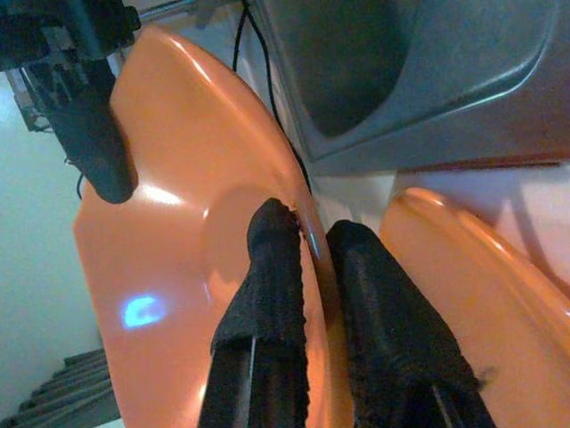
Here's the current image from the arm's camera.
the surface at (422, 297) distance to camera = 69 mm
proximity winner the surface at (557, 54) vs the surface at (522, 278) = the surface at (557, 54)
depth separation the surface at (483, 183) to the surface at (412, 194) = 43 mm
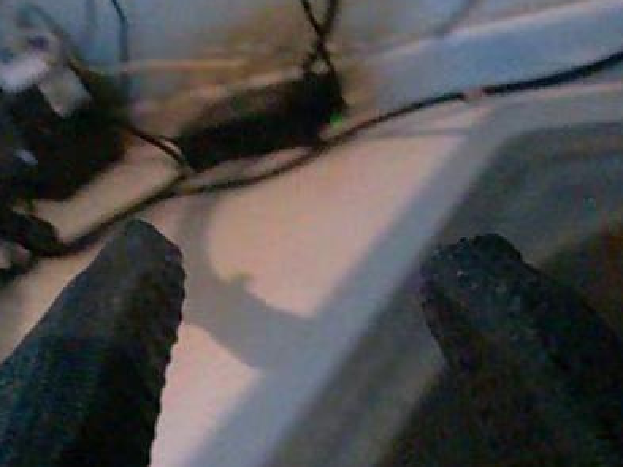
the surface at (547, 13) distance to camera = 336 mm
proximity winner the surface at (260, 280) vs the surface at (16, 21) = the surface at (260, 280)
depth separation the surface at (95, 328) to the surface at (517, 206) = 207 mm
